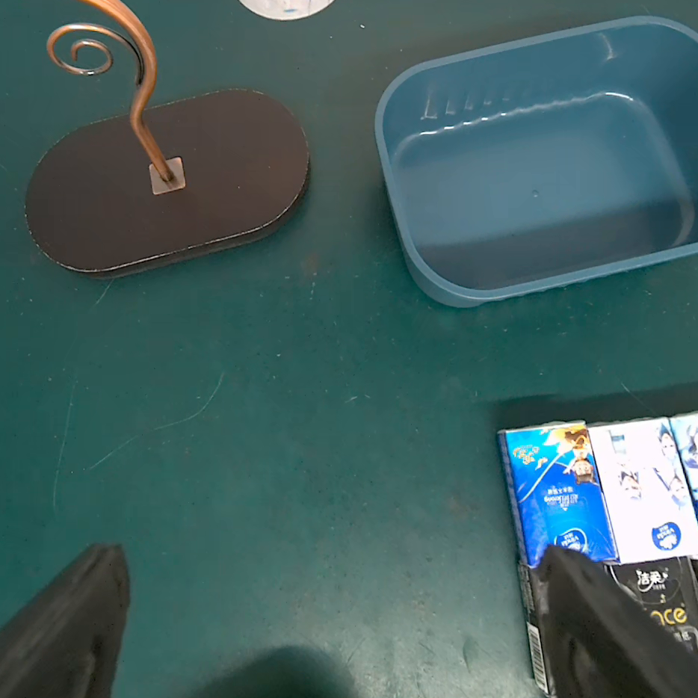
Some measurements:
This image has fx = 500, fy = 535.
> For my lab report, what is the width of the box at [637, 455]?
5.0 cm
